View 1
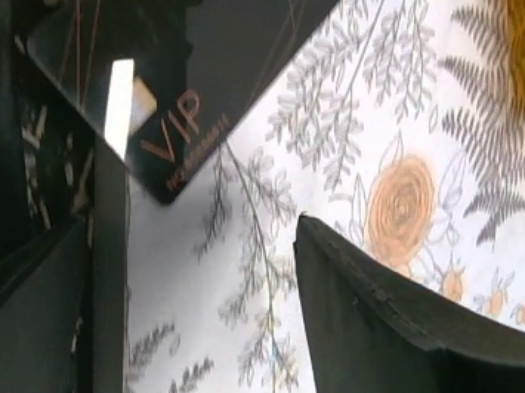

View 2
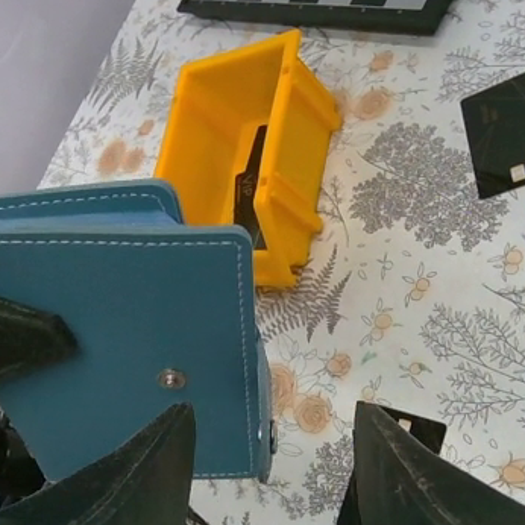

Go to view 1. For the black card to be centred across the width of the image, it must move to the right.
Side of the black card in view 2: right.
